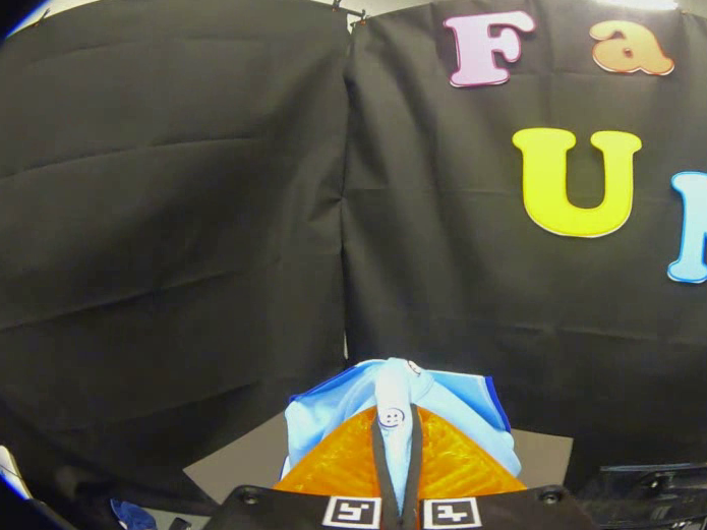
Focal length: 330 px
* **lens-to-pixel (354, 195) distance (mm):** 852
* **lens-to-pixel (478, 198) distance (mm):** 720
* **lens-to-pixel (284, 89) distance (mm):** 709
